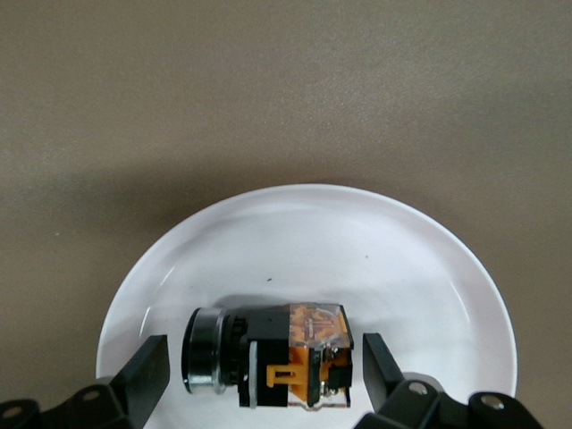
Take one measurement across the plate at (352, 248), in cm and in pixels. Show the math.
True size ≈ 16.7 cm
Edge pixels: (109, 308), (503, 303)
Size in pixels = √((503 − 109)² + (308 − 303)²) = 394 px
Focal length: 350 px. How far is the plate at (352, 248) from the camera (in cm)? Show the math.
Distance = focal length × true size / size in pixels = 350 × 16.7 / 394 = 14.8 cm
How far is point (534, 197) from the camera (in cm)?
15.6
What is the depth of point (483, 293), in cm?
14.9
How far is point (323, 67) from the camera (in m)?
0.145
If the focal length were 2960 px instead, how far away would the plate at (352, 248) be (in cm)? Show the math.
Distance = focal length × true size / size in pixels = 2960 × 16.7 / 394 = 125.5 cm
